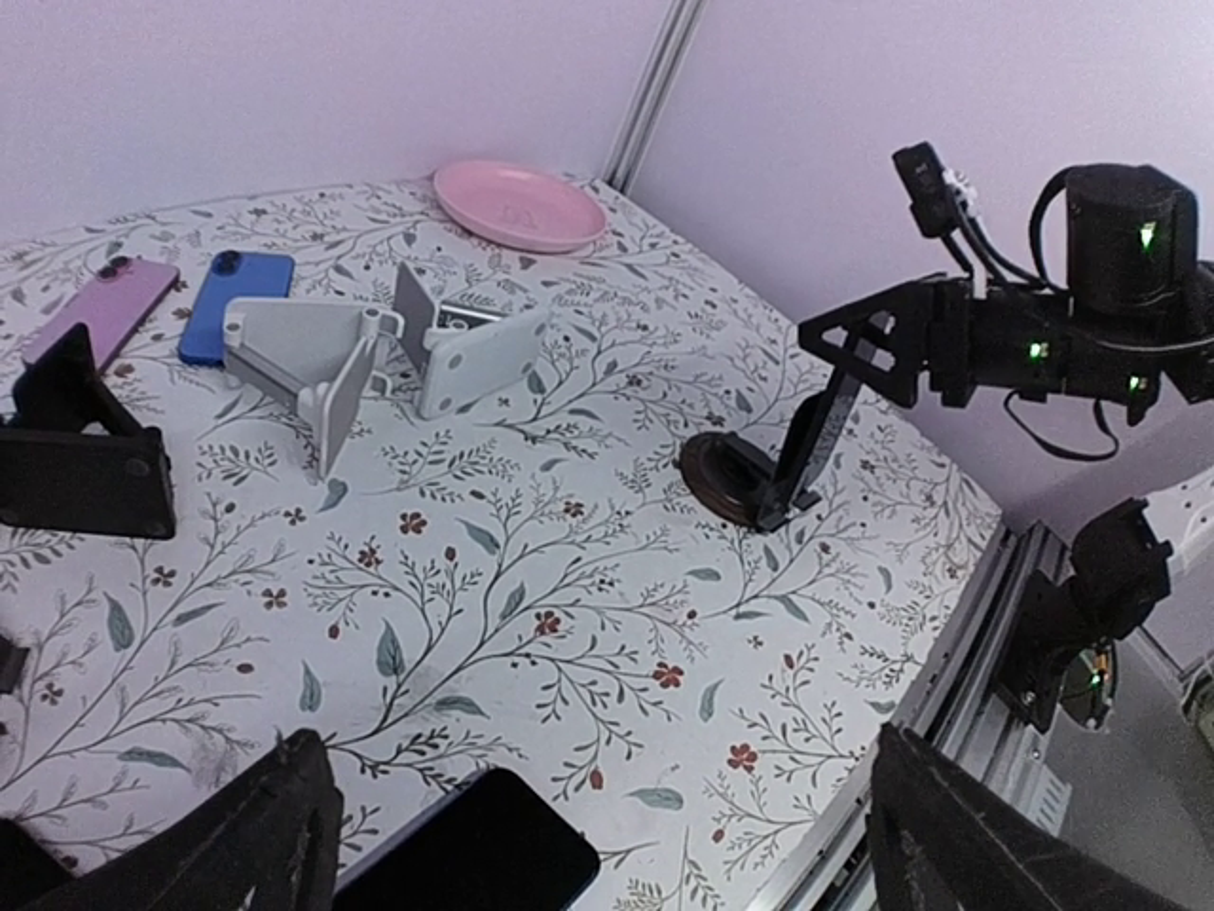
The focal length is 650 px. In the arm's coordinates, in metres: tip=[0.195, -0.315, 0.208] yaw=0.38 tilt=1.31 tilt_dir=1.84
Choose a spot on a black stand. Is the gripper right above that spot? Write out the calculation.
Black stand: at (69, 479)
Spot straight below the gripper: (432, 904)
Error right in the picture: about -0.218 m
Error up in the picture: about 0.136 m
Picture right, in the arm's axes = (cos(yaw), sin(yaw)) = (cos(0.38), sin(0.38)) = (0.929, 0.371)
Picture up, in the arm's axes = (-sin(yaw), cos(yaw)) = (-0.371, 0.929)
Move = error right * picture right + error up * picture up = -0.218 * (0.929, 0.371) + 0.136 * (-0.371, 0.929) = (-0.253, 0.045) m
Target = tip + move = (0.195, -0.315) + (-0.253, 0.045) = (-0.058, -0.270) m
Length of the move = sqrt((-0.253)^2 + 0.045^2) = 0.257 m
Lined up (within 0.02 m)? 0.257 >= 0.02, so no
